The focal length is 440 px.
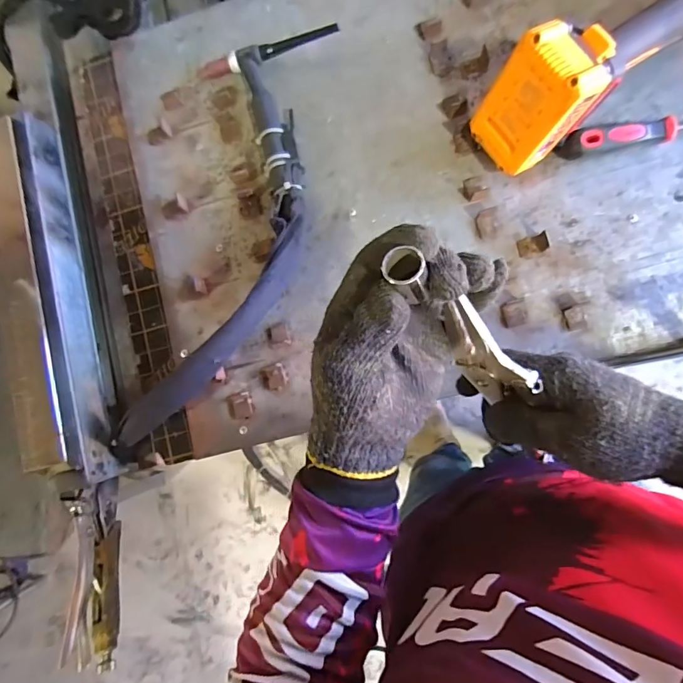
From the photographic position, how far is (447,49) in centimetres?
48.3

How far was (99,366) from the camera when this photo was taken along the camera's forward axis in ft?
1.762

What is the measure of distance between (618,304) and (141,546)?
4.817 ft

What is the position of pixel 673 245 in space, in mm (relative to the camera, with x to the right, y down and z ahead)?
(336, -97, 444)

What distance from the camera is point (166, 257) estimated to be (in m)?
0.517

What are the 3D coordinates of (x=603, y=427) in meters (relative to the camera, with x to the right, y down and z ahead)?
(0.163, 0.053, 0.274)

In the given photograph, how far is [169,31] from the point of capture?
544 millimetres

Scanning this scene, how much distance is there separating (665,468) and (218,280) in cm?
44.3

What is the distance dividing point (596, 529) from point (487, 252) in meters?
0.281

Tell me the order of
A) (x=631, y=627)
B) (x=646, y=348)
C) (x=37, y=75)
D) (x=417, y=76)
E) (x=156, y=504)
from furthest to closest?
(x=156, y=504), (x=37, y=75), (x=417, y=76), (x=646, y=348), (x=631, y=627)

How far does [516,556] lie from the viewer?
0.295 m

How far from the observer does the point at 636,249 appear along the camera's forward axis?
0.449 m

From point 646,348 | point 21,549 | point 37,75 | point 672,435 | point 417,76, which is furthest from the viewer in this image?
point 21,549

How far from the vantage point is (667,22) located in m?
0.401

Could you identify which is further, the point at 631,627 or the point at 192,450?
the point at 192,450

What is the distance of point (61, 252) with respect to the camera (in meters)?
0.519

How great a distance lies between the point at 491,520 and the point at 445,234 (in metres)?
0.287

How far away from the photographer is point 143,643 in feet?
4.368

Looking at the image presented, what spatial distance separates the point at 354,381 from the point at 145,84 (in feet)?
1.703

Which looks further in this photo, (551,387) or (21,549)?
(21,549)

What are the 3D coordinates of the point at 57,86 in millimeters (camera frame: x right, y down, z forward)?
(-378, -339, 585)

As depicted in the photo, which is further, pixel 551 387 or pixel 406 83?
pixel 406 83

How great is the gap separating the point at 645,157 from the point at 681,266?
119mm
